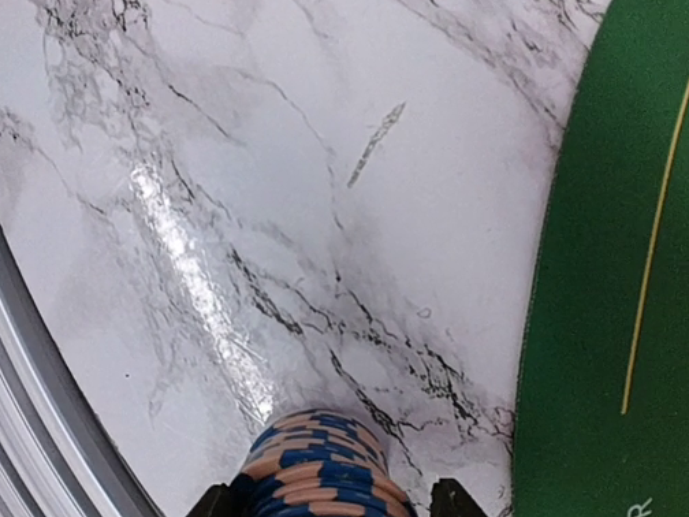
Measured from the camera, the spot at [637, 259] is 125 mm away.
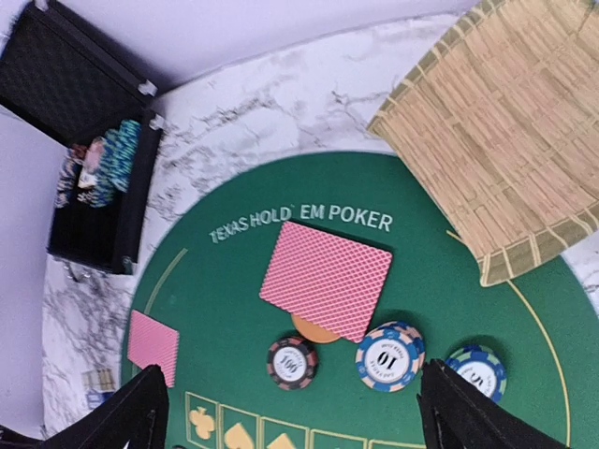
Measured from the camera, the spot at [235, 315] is 261 mm away.
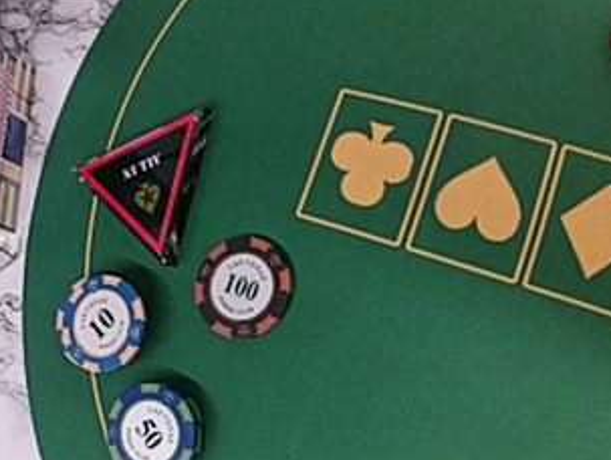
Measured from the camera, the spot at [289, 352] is 259 mm away.
